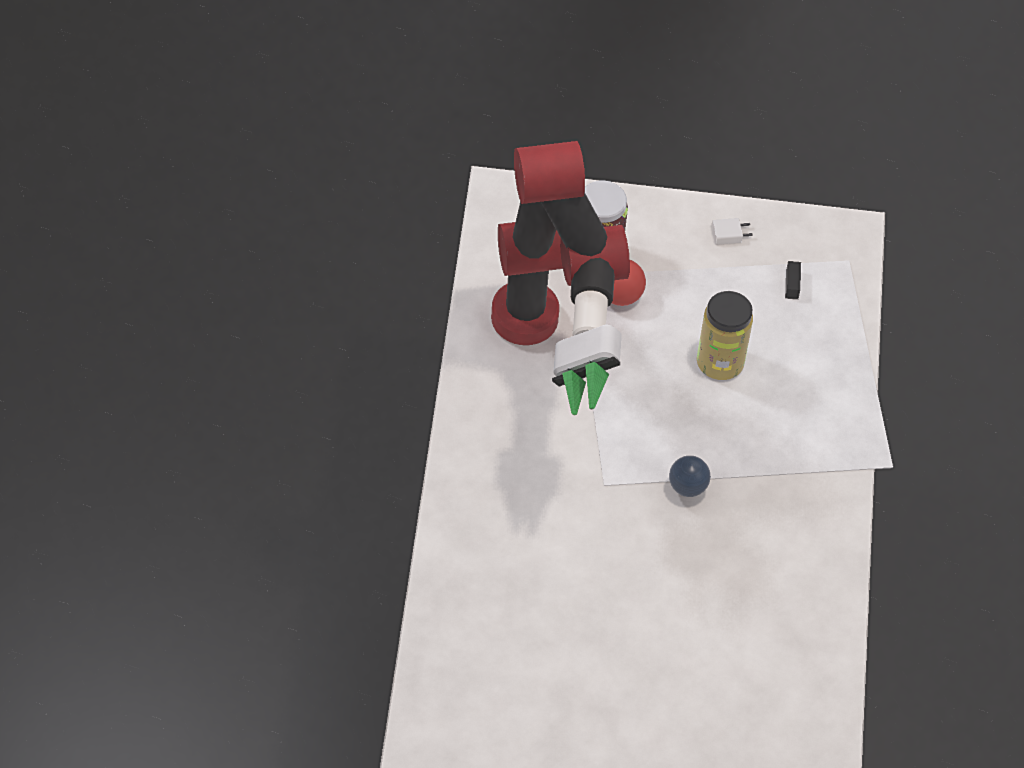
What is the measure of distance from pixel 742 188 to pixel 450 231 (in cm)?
53.0

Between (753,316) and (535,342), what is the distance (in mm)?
318

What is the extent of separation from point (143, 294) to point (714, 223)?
3.828ft

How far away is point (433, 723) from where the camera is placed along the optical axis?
3584 millimetres

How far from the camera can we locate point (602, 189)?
12.859 feet

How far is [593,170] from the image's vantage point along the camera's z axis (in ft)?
16.242

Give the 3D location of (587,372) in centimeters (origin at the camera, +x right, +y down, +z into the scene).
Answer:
(9.7, -1.5, 356.5)

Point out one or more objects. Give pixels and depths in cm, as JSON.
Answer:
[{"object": "plug", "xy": [728, 231], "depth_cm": 403.9}, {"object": "block", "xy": [793, 280], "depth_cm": 398.3}]

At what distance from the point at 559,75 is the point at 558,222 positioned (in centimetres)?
150.4

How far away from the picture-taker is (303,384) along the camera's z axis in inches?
183.55

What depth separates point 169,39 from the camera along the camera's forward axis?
5082mm

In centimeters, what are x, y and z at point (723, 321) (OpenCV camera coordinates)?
(28.9, -8.5, 380.4)

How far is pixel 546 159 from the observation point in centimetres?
354.5

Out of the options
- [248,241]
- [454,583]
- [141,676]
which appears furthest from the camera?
[248,241]

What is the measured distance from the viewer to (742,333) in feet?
12.525

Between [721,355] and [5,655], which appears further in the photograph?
[5,655]

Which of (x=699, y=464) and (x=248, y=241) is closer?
(x=699, y=464)

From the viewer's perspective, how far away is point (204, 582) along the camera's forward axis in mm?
4437
